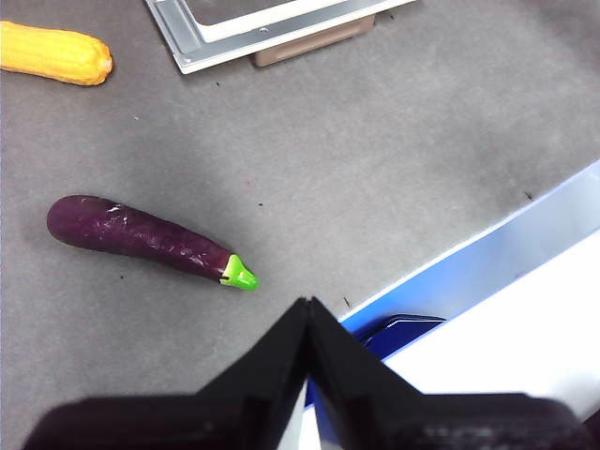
Checking the purple eggplant located at column 141, row 236 against the open door located at column 262, row 29, the one with less depth is the purple eggplant.
In the comparison between pixel column 457, row 317 and pixel column 172, row 383, the closer to the camera is pixel column 172, row 383.
Pixel column 60, row 304 sits 34.1 centimetres from the camera.
